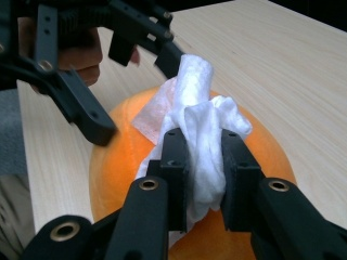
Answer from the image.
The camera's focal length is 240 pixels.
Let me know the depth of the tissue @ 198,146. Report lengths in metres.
0.083
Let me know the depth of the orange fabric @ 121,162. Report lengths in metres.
0.099
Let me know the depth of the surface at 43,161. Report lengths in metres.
0.248
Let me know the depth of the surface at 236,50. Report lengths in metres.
0.419
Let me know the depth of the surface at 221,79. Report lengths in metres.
0.354
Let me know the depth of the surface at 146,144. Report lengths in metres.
0.102
